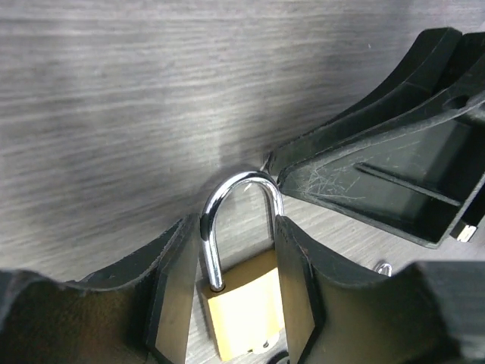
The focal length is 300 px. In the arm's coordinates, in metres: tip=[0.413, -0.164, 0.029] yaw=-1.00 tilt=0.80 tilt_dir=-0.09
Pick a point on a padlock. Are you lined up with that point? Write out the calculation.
Padlock: at (243, 306)
Going straight down, the gripper lands at: (221, 210)
Gap right in the image ≈ 0.007 m
Gap up in the image ≈ -0.056 m
Image right, in the arm's axes = (cos(yaw), sin(yaw)) = (cos(-1.00), sin(-1.00)) = (0.540, -0.841)
Image up, in the arm's axes = (-sin(yaw), cos(yaw)) = (0.841, 0.540)
Move = gap right × image right + gap up × image up = 0.007 × (0.540, -0.841) + (-0.056) × (0.841, 0.540) = (-0.043, -0.036) m
Target = tip + move = (0.413, -0.164) + (-0.043, -0.036) = (0.370, -0.200) m
Length of the move = √((-0.043)² + (-0.036)²) = 0.056 m
Lined up (within 0.02 m)? 0.056 ≥ 0.02, so no
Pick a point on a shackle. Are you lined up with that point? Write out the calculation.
Shackle: at (256, 177)
Going straight down, the gripper lands at: (221, 210)
Gap right in the image ≈ 0.019 m
Gap up in the image ≈ 0.018 m
Image right, in the arm's axes = (cos(yaw), sin(yaw)) = (cos(-1.00), sin(-1.00)) = (0.540, -0.841)
Image up, in the arm's axes = (-sin(yaw), cos(yaw)) = (0.841, 0.540)
Move = gap right × image right + gap up × image up = 0.019 × (0.540, -0.841) + 0.018 × (0.841, 0.540) = (0.025, -0.006) m
Target = tip + move = (0.413, -0.164) + (0.025, -0.006) = (0.438, -0.170) m
Length of the move = √(0.025² + (-0.006)²) = 0.026 m
Lined up (within 0.02 m)? 0.026 ≥ 0.02, so no
